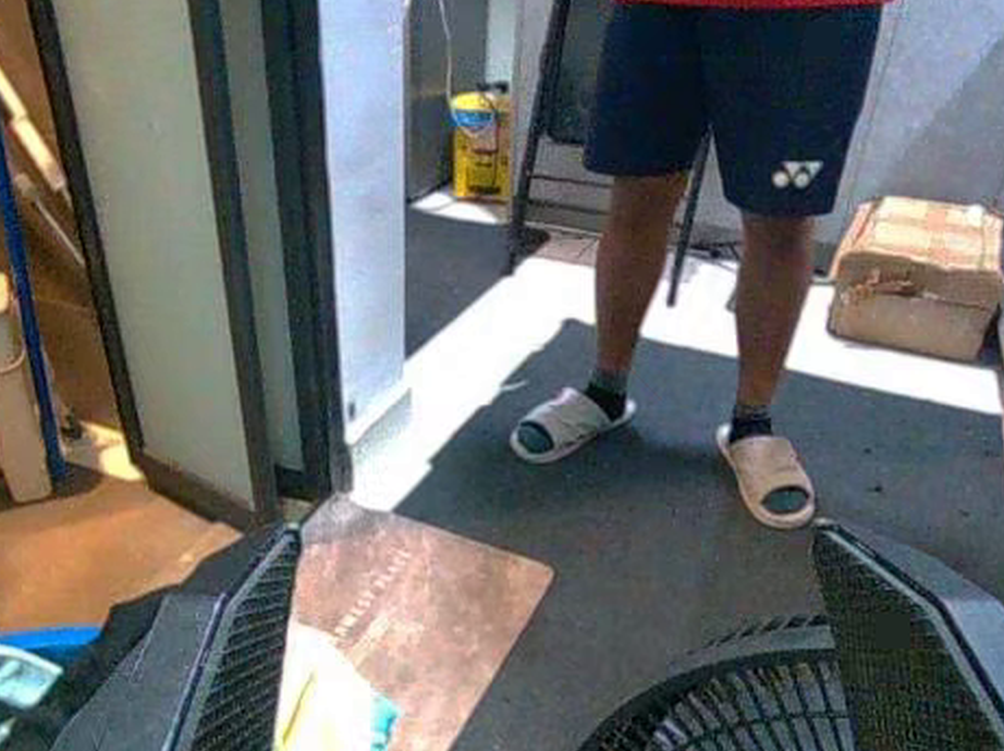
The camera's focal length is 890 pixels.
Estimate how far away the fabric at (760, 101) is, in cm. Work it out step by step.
Real size ≈ 33.7 cm
Edges: (600, 75), (856, 117)
Size in the image = √((856 − 600)² + (117 − 75)²) = 259 px
Depth = focal length × real size / size in the image = 890 × 33.7 / 259 = 115.8 cm
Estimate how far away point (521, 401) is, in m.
1.615
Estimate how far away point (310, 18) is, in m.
1.017
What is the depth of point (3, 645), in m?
0.424
